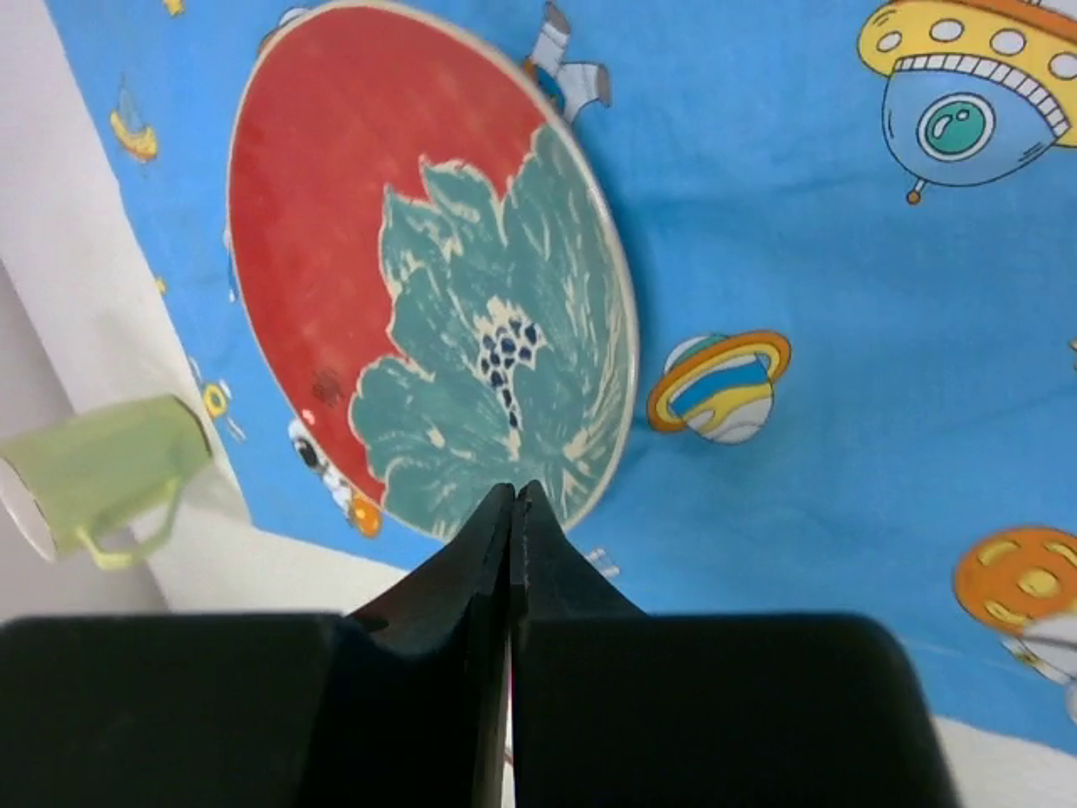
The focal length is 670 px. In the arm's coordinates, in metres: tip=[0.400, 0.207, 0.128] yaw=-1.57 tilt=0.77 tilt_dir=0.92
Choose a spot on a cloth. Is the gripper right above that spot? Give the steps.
Cloth: at (835, 180)
Where the gripper would land: (700, 370)
Offset right in the picture ≈ 0.033 m
Offset up in the picture ≈ 0.061 m
Picture right, in the arm's axes = (cos(yaw), sin(yaw)) = (cos(-1.57), sin(-1.57)) = (0.001, -1.000)
Picture up, in the arm's axes = (-sin(yaw), cos(yaw)) = (1.000, 0.001)
Move = offset right × picture right + offset up × picture up = 0.033 × (0.001, -1.000) + 0.061 × (1.000, 0.001) = (0.061, -0.033) m
New position = tip + move = (0.400, 0.207) + (0.061, -0.033) = (0.461, 0.174) m
Length of the move = √(0.061² + (-0.033)²) = 0.069 m
Lined up (within 0.02 m)? 0.069 ≥ 0.02, so no
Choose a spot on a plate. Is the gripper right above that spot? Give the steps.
Plate: at (435, 285)
Where the gripper would land: (700, 370)
Offset right in the picture ≈ -0.111 m
Offset up in the picture ≈ 0.014 m
Picture right, in the arm's axes = (cos(yaw), sin(yaw)) = (cos(-1.57), sin(-1.57)) = (0.001, -1.000)
Picture up, in the arm's axes = (-sin(yaw), cos(yaw)) = (1.000, 0.001)
Move = offset right × picture right + offset up × picture up = -0.111 × (0.001, -1.000) + 0.014 × (1.000, 0.001) = (0.014, 0.111) m
New position = tip + move = (0.400, 0.207) + (0.014, 0.111) = (0.414, 0.318) m
Length of the move = √(0.014² + 0.111²) = 0.112 m
Lined up (within 0.02 m)? 0.112 ≥ 0.02, so no
